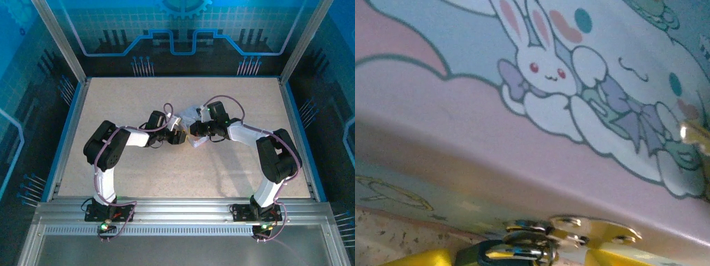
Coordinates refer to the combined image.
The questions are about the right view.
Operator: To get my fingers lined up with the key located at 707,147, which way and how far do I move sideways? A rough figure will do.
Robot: 5cm to the right
